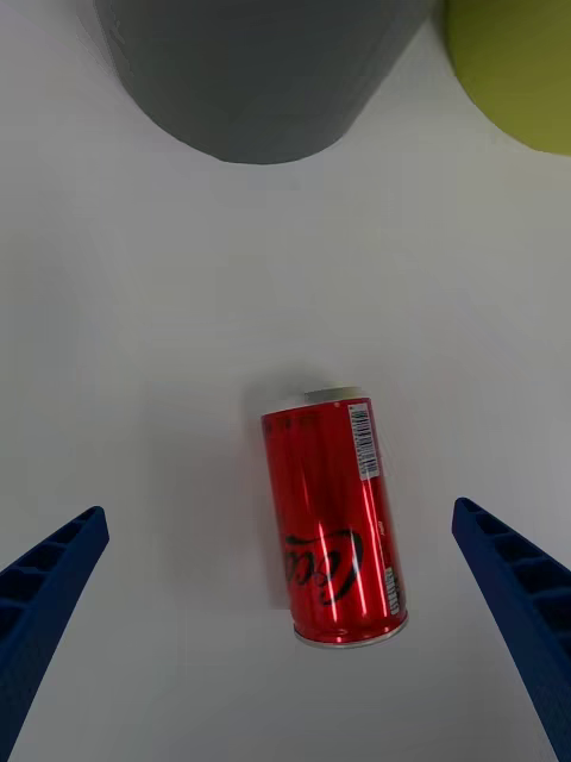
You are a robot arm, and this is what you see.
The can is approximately 5 cm in width.
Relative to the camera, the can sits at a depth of 20 cm.
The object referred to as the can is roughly 10 cm long.
